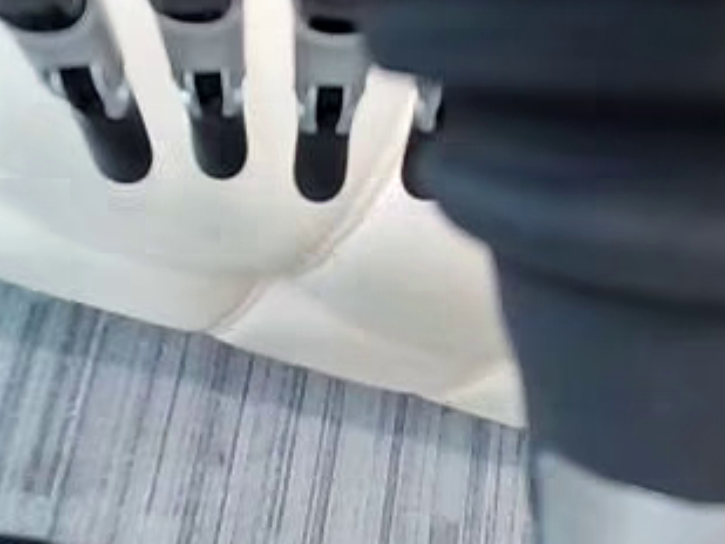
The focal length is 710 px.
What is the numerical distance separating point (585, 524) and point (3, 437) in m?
0.565

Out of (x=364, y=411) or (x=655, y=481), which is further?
(x=364, y=411)

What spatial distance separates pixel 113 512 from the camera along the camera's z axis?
55.5 centimetres

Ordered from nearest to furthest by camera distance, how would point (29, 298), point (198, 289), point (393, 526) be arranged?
point (198, 289) < point (29, 298) < point (393, 526)

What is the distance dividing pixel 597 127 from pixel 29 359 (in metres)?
0.580

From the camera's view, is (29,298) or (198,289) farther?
(29,298)

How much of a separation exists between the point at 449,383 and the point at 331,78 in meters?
0.396

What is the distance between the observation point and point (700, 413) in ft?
0.175

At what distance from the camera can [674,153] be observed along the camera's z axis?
5.0 centimetres

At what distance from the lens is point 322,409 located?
0.663 m

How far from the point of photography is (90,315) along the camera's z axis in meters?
0.581

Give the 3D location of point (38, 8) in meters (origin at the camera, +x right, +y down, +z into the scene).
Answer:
(-0.052, -0.042, 0.112)

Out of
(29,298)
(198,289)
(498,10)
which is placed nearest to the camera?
(498,10)

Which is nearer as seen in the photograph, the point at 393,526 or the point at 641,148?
the point at 641,148

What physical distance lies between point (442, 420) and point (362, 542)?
0.484 feet

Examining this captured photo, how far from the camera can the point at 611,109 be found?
5.1cm

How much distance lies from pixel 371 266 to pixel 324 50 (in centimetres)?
21.6

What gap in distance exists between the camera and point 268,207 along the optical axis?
34.2 cm

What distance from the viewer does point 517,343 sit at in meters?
0.065

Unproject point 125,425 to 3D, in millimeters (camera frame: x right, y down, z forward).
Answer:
(-199, 129, 576)

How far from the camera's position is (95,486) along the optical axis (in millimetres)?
554

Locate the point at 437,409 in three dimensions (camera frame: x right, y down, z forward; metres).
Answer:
(0.075, 0.141, 0.721)
